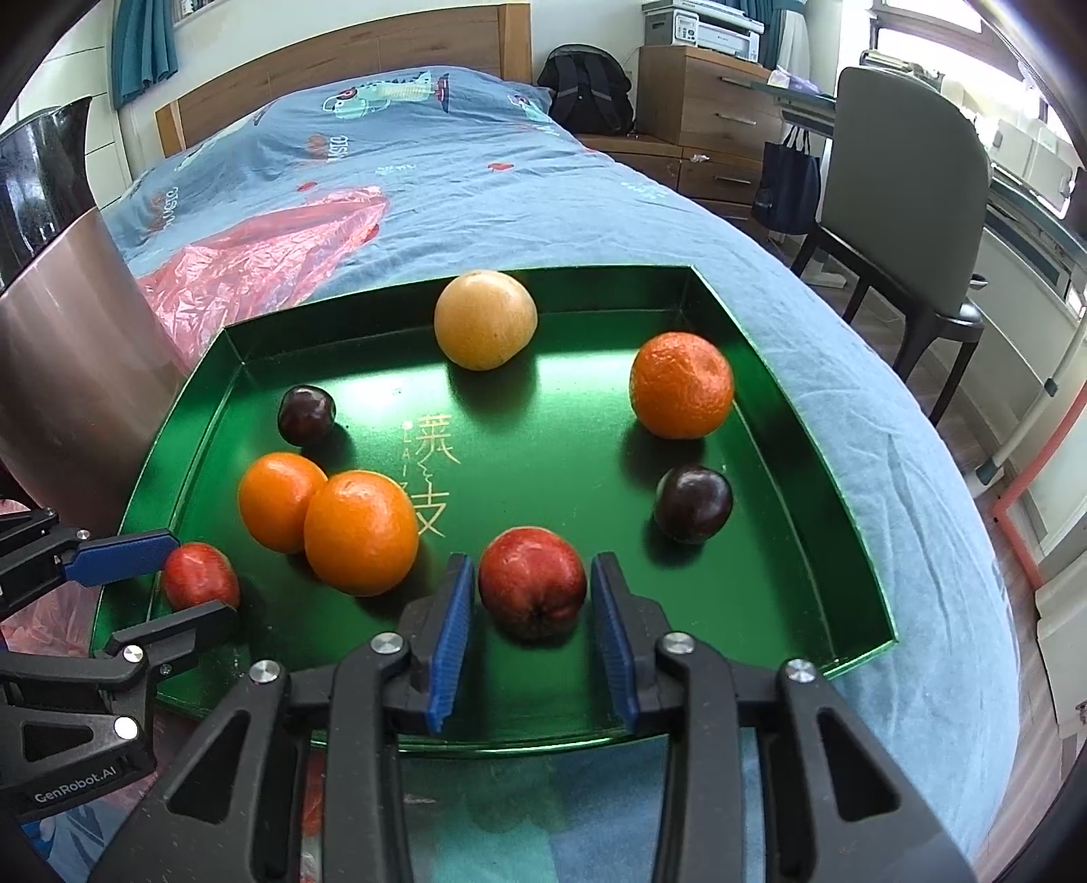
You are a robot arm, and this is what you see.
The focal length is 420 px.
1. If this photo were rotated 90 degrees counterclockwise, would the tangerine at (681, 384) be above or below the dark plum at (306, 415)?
above
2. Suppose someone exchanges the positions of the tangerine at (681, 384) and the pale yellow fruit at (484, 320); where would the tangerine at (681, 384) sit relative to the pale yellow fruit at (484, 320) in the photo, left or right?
left
